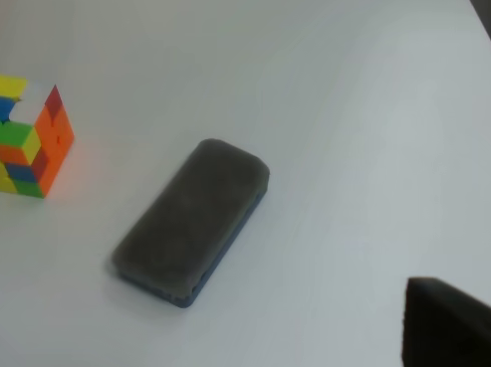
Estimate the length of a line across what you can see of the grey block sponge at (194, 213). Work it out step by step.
Actual size ≈ 10.6 cm
Edges: (144, 289), (239, 148)
Size in the image = sqrt((239 - 144)^2 + (289 - 148)^2) = 170 px
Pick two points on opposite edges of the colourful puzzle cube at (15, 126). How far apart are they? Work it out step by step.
Actual size ≈ 6.8 cm
Edges: (4, 191), (24, 78)
Size in the image = sqrt((24 - 4)^2 + (191 - 78)^2) = 115 px
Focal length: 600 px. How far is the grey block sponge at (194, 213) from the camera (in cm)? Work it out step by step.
Depth = focal length * actual size / size in the image = 600 * 10.6 / 170 = 37.4 cm
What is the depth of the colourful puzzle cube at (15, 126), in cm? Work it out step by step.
Depth = focal length * actual size / size in the image = 600 * 6.8 / 115 = 35.5 cm
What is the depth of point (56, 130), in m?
0.37
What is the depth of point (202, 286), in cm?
34.1
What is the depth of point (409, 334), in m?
0.11
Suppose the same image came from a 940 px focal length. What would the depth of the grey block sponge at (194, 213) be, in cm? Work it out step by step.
Depth = focal length * actual size / size in the image = 940 * 10.6 / 170 = 58.6 cm
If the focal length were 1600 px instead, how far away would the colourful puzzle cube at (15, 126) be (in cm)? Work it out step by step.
Depth = focal length * actual size / size in the image = 1600 * 6.8 / 115 = 94.6 cm
